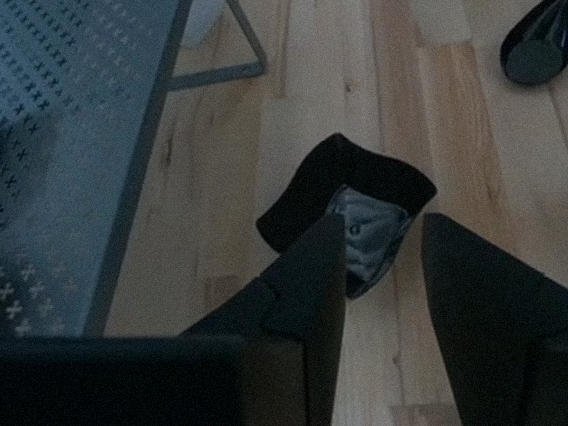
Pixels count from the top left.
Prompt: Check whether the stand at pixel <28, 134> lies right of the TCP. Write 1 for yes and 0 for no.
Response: 0

